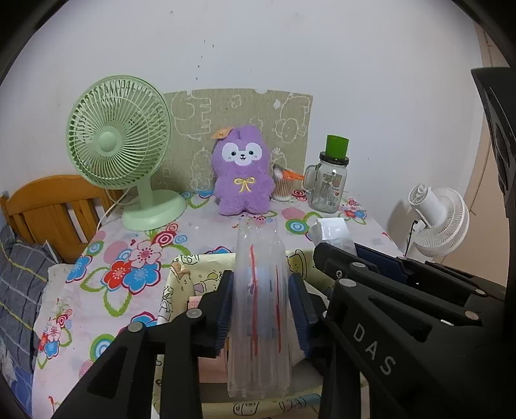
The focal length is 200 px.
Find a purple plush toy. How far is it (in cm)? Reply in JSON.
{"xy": [241, 157], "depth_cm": 41.9}
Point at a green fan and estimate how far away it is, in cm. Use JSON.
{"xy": [119, 122], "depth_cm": 22.3}
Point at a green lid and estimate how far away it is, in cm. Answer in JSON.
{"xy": [335, 144], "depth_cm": 39.2}
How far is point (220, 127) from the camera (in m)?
0.46
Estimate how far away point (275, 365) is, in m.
0.08
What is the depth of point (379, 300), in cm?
5.6
